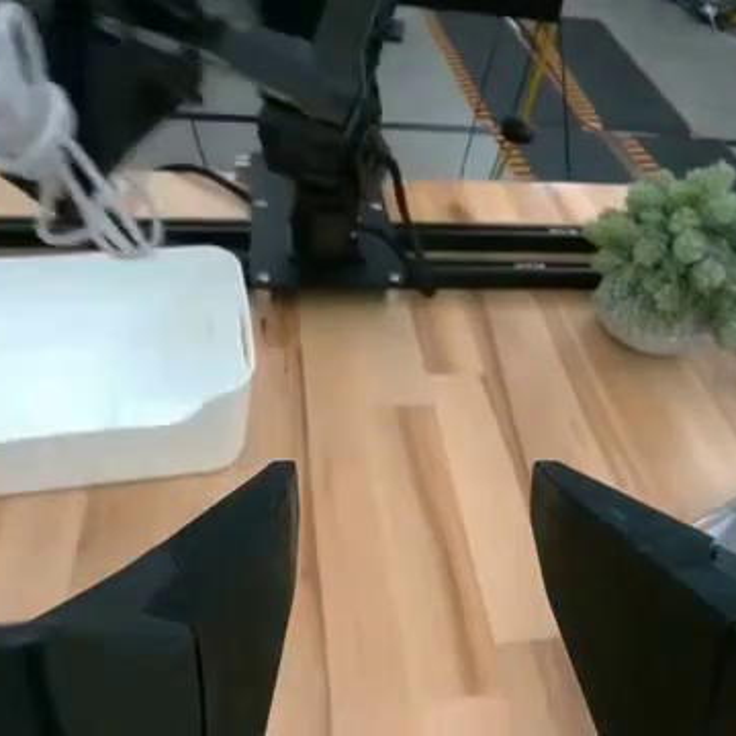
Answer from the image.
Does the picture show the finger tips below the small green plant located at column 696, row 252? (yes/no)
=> yes
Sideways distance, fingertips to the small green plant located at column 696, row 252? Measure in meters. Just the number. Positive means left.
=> -0.22
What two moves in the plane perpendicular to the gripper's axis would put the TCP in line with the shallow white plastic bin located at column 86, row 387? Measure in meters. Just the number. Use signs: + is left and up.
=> [0.20, -0.11]
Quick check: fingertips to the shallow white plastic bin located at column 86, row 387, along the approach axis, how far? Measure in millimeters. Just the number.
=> 323
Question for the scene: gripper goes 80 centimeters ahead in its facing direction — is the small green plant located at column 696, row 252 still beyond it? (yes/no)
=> no
